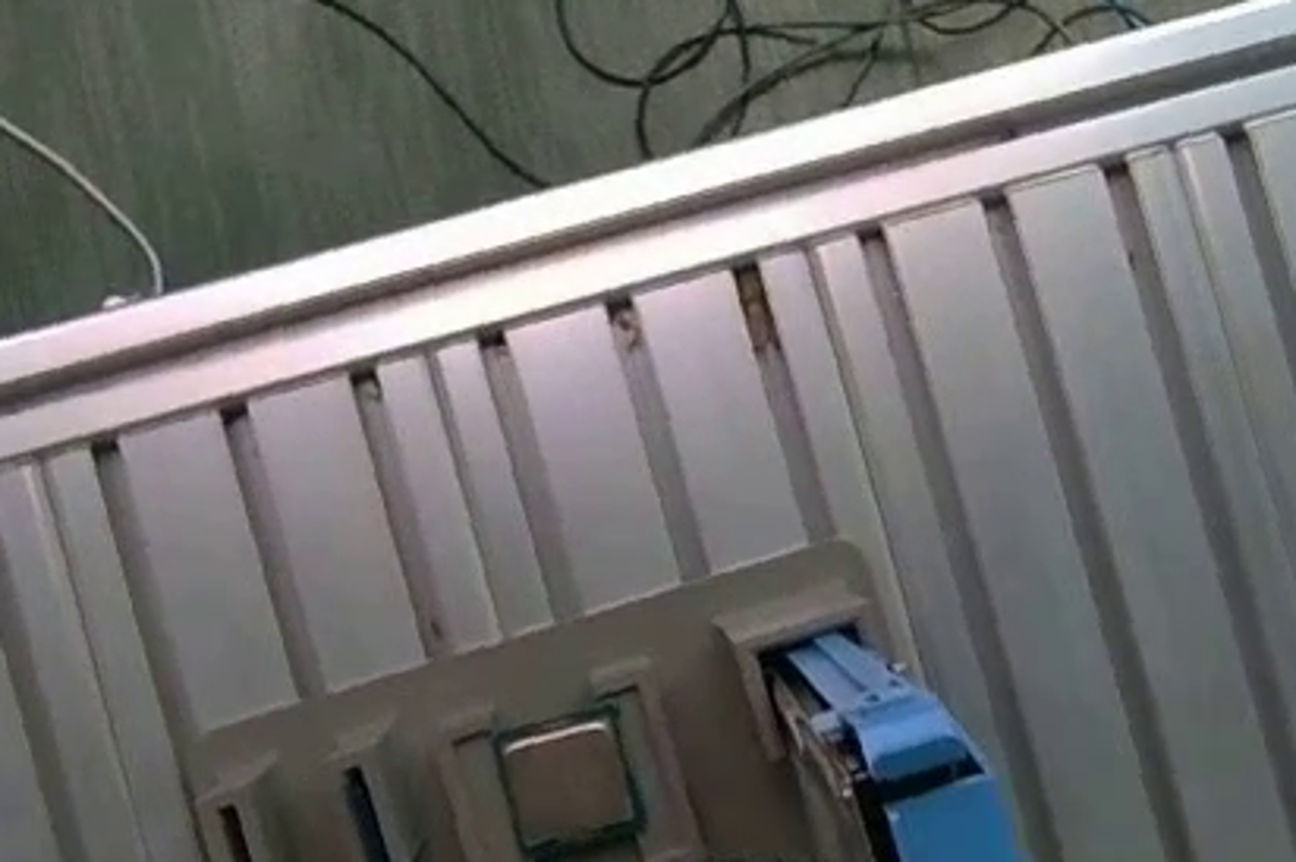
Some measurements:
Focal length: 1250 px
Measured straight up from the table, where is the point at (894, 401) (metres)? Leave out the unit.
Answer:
0.000
